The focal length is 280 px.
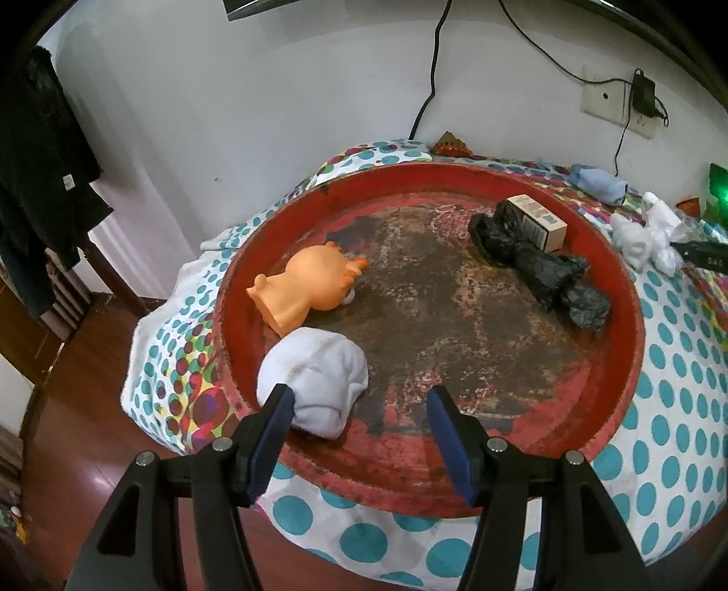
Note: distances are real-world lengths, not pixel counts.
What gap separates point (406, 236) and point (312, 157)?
33.0 cm

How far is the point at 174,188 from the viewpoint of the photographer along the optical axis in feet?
1.89

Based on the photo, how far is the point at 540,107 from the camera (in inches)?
10.75

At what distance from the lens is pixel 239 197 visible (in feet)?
1.88

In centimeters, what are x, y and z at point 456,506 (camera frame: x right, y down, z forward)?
(3.8, 7.5, 8.6)

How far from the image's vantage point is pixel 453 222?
0.26 m

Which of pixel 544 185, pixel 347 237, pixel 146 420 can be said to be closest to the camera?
pixel 347 237

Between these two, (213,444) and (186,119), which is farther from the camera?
(186,119)

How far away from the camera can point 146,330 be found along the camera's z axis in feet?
1.39

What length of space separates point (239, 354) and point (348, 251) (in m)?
0.14

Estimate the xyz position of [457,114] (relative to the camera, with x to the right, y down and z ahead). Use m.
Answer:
(0.153, -0.315, 0.337)

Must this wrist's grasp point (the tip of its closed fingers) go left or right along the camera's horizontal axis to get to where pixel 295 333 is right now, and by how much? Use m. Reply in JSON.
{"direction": "left", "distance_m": 0.034}

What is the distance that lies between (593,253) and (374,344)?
0.688 feet

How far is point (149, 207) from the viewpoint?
0.65 metres

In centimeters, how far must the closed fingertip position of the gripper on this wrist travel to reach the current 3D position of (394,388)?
4.2

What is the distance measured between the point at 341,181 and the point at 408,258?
0.405ft

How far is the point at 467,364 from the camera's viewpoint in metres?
0.17

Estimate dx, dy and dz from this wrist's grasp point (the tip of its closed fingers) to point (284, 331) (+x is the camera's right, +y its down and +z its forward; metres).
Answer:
(-0.047, -0.024, 0.041)

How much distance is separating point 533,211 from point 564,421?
185 millimetres

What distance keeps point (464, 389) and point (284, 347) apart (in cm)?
10.7

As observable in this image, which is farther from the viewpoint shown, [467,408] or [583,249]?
[583,249]

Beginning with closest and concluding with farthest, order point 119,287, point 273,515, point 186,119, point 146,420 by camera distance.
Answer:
point 273,515, point 146,420, point 186,119, point 119,287

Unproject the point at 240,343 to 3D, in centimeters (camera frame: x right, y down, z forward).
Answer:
(-8.3, 2.1, 18.2)

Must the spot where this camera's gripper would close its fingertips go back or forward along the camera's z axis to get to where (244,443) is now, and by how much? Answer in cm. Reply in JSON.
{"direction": "back", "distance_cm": 5.4}

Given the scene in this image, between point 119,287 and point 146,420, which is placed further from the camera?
point 119,287

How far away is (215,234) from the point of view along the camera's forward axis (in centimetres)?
69.0

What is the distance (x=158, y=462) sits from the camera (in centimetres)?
6.1
